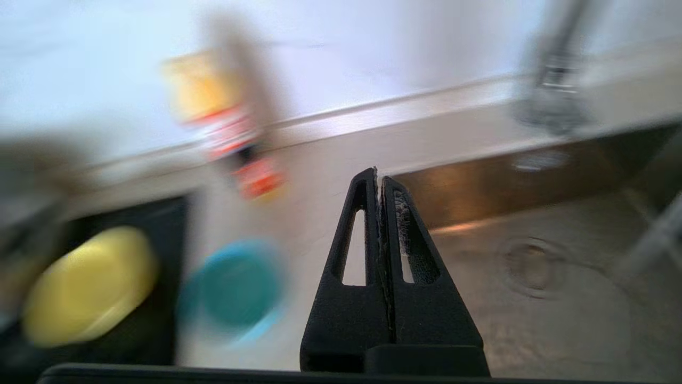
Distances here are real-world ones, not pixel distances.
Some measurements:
* **the point at 35,329 / the point at 151,355 distance:** 18 cm.
* **the point at 151,355 z distance from camera:** 42 cm.
* **camera range to the point at 235,280:** 45 cm.
* **depth reading for the point at 240,256:** 45 cm.
* **nearest pick (the point at 567,25, the point at 445,67):** The point at 567,25.
